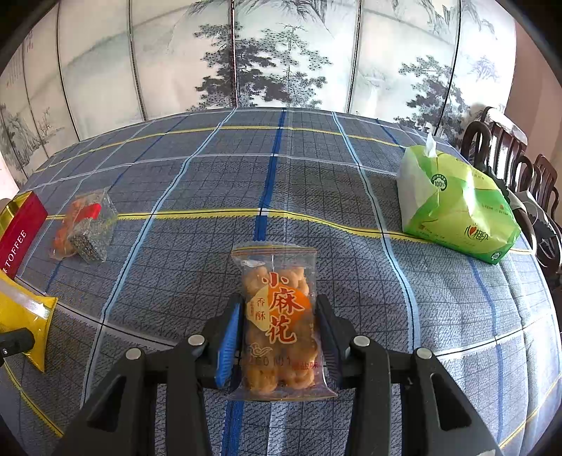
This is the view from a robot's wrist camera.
What's the z-distance of the green tissue pack at (453, 210) from the camera? Answer: About 13.1 cm
Camera-to-plaid tablecloth at (316, 182) range? Answer: About 21.0 cm
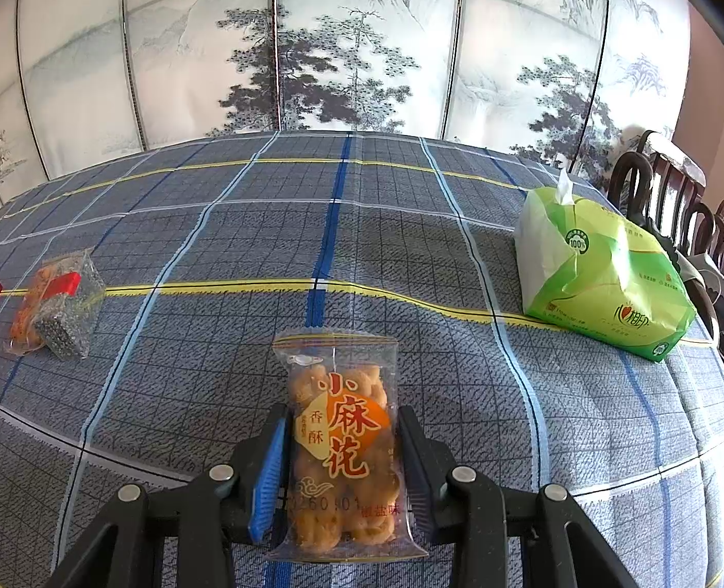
What's the z-distance of the green tissue pack at (598, 278) from the camera? Answer: About 14.3 cm
Camera-to-pixel (477, 332) range? Answer: About 16.3 cm
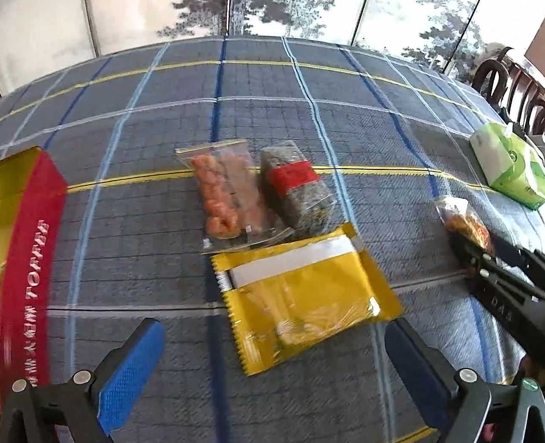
What's the z-distance of the yellow snack pouch at (302, 291) from the camera? Answer: About 14.4 cm
Camera-to-pixel (443, 301) range? Answer: About 16.8 cm
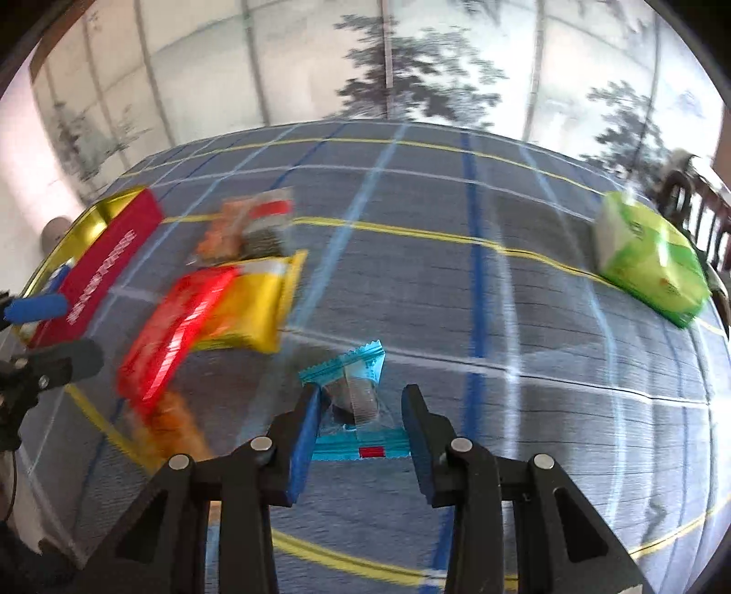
What's the z-distance of pixel (360, 107) from the camera? Answer: About 75.7 cm
Camera-to-blue-wrapped candy at (352, 402) range? Answer: About 10.3 cm
